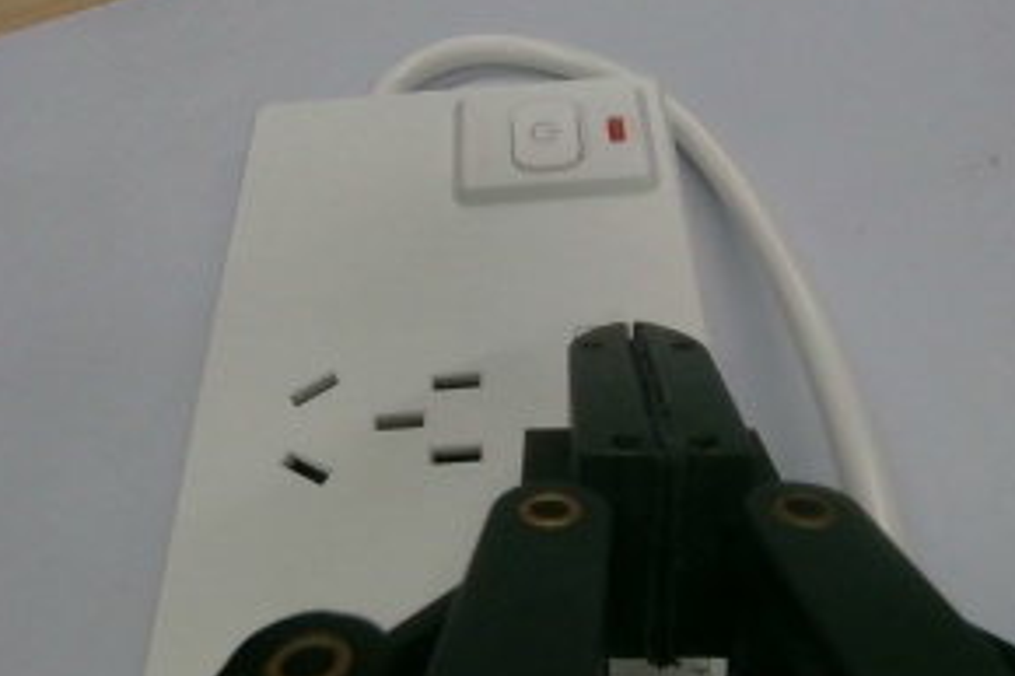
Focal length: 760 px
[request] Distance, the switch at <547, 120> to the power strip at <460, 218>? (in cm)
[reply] About 2.7 centimetres apart.
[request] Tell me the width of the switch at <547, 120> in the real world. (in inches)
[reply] 0.5 inches or so.
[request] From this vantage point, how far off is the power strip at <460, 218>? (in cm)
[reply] It's about 14.1 centimetres away.
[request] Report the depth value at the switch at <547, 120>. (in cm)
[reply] It's roughly 14.9 centimetres from the lens.
